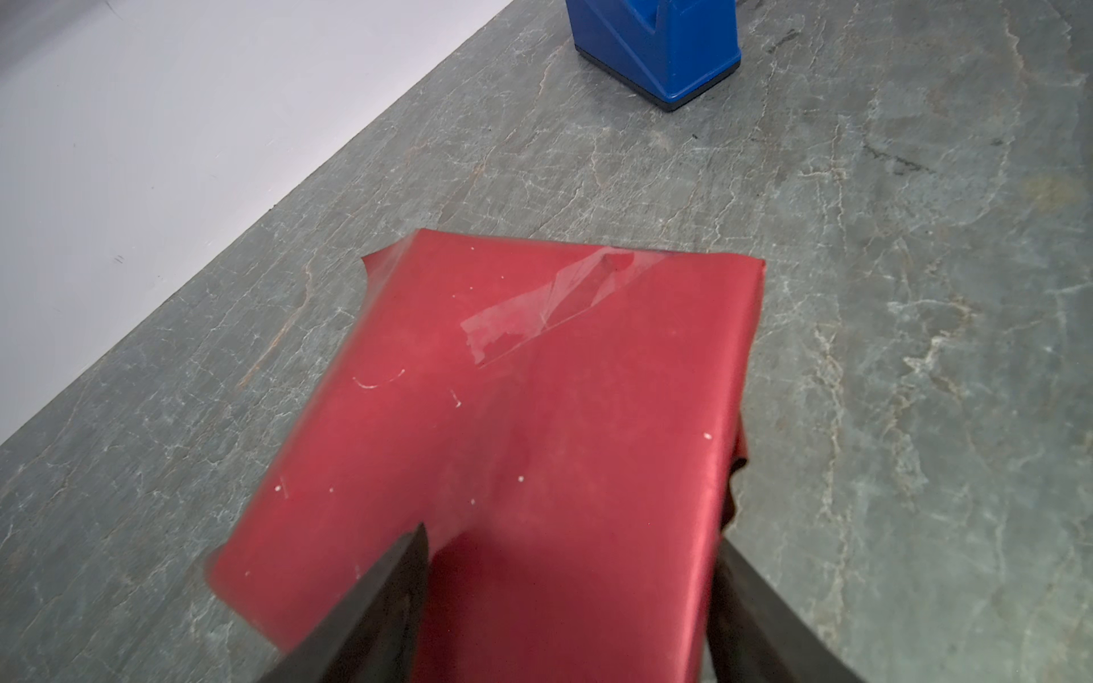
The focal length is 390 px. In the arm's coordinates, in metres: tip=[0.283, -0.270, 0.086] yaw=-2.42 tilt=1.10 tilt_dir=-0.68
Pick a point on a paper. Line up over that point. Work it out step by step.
Paper: pixel (533, 425)
Where the gripper would land: (549, 558)
Offset right in the image ~ -0.002 m
Offset up in the image ~ 0.030 m
Image right, in the arm's axes = (cos(yaw), sin(yaw)) = (cos(-2.42), sin(-2.42)) = (-0.751, -0.661)
Image up, in the arm's axes = (-sin(yaw), cos(yaw)) = (0.661, -0.751)
Move = offset right * image right + offset up * image up = -0.002 * (-0.751, -0.661) + 0.030 * (0.661, -0.751) = (0.021, -0.021) m
Target = tip + move = (0.283, -0.270) + (0.021, -0.021) = (0.304, -0.291) m
Length of the move = sqrt(0.021**2 + (-0.021)**2) = 0.030 m
Lined up before the move (within 0.02 m)? 0.030 >= 0.02, so no
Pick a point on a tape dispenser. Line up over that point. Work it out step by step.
Tape dispenser: pixel (656, 52)
Where the gripper would land: (549, 558)
Offset right in the image ~ 0.068 m
Offset up in the image ~ 0.282 m
Image right, in the arm's axes = (cos(yaw), sin(yaw)) = (cos(-2.42), sin(-2.42)) = (-0.751, -0.661)
Image up, in the arm's axes = (-sin(yaw), cos(yaw)) = (0.661, -0.751)
Move = offset right * image right + offset up * image up = 0.068 * (-0.751, -0.661) + 0.282 * (0.661, -0.751) = (0.135, -0.257) m
Target = tip + move = (0.283, -0.270) + (0.135, -0.257) = (0.418, -0.527) m
Length of the move = sqrt(0.135**2 + (-0.257)**2) = 0.290 m
Lined up before the move (within 0.02 m)? 0.290 >= 0.02, so no
